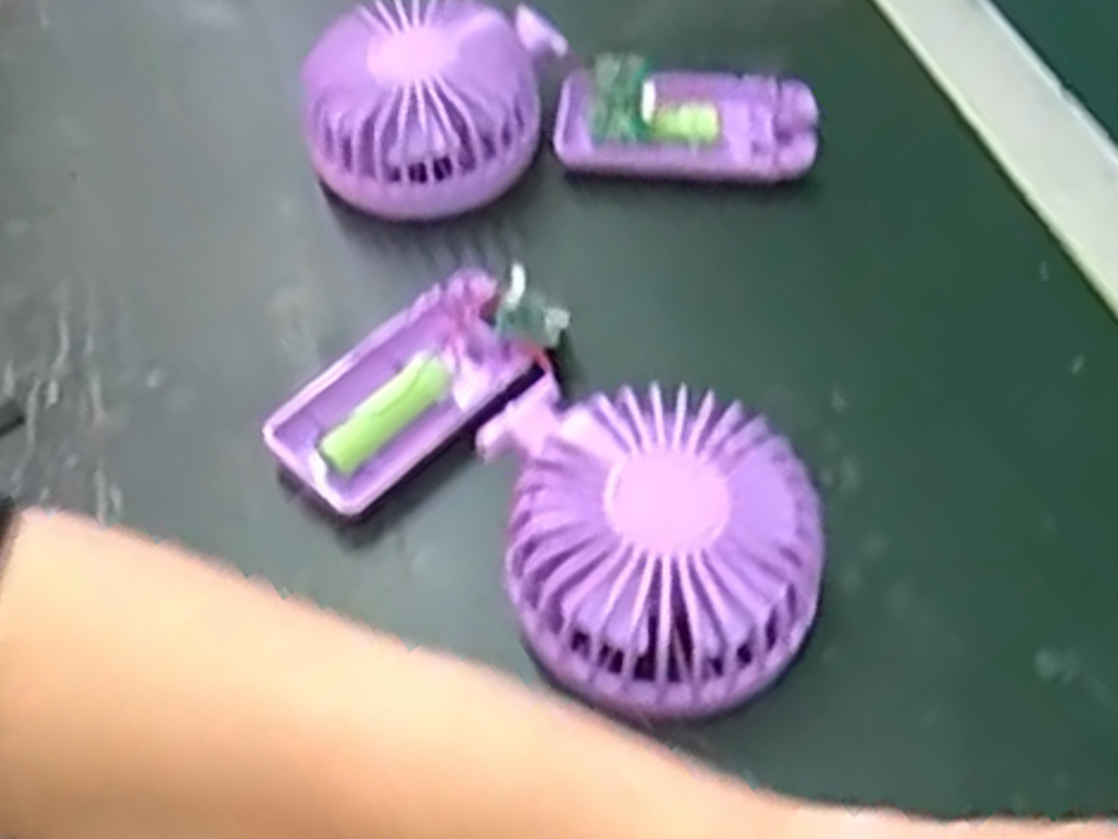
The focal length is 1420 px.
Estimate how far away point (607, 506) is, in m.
0.395
